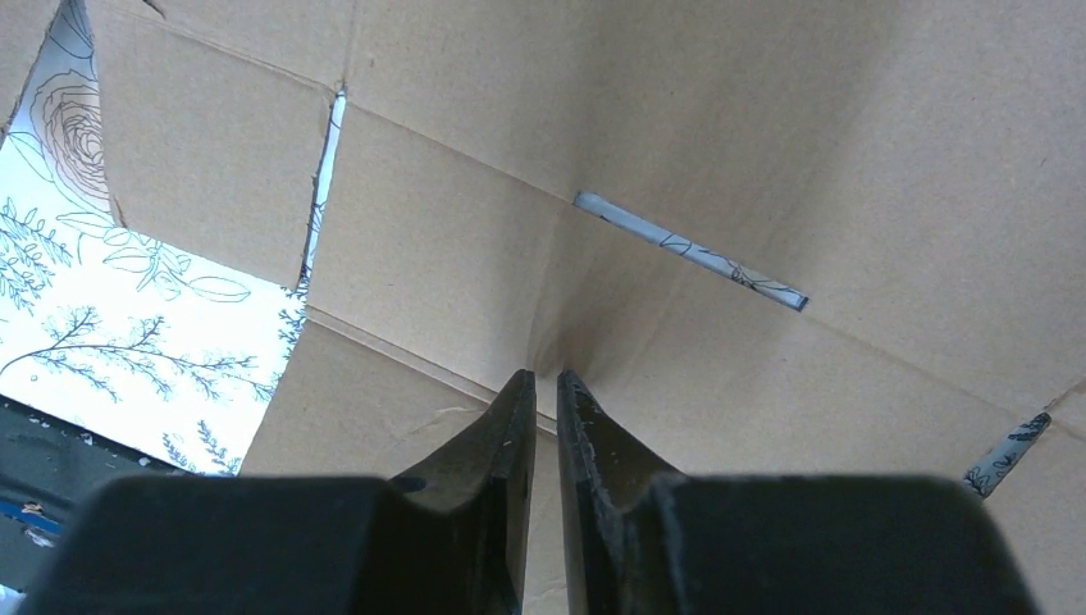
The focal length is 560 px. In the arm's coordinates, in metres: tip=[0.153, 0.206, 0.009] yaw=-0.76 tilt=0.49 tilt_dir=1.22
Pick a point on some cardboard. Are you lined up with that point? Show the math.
Cardboard: pixel (717, 141)
Spot straight below the gripper: (549, 373)
Offset right in the picture: about 0.038 m
Offset up in the picture: about 0.063 m
Picture right, in the arm's axes = (cos(yaw), sin(yaw)) = (cos(-0.76), sin(-0.76)) = (0.725, -0.689)
Picture up, in the arm's axes = (-sin(yaw), cos(yaw)) = (0.689, 0.725)
Move = offset right * picture right + offset up * picture up = 0.038 * (0.725, -0.689) + 0.063 * (0.689, 0.725) = (0.071, 0.019) m
Target = tip + move = (0.153, 0.206) + (0.071, 0.019) = (0.224, 0.225) m
Length of the move = sqrt(0.071^2 + 0.019^2) = 0.073 m
Lined up (within 0.02 m)? 0.073 >= 0.02, so no
